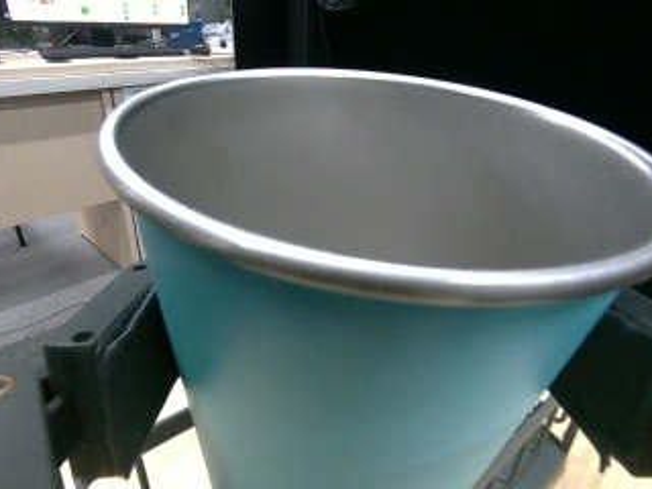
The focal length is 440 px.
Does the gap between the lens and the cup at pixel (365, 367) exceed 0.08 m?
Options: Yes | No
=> No
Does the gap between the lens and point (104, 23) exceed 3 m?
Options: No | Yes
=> No
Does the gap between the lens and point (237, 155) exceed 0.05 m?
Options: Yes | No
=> Yes
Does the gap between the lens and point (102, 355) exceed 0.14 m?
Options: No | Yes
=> No
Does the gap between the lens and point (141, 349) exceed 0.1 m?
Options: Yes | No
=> No
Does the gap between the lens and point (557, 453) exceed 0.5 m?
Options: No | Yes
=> No
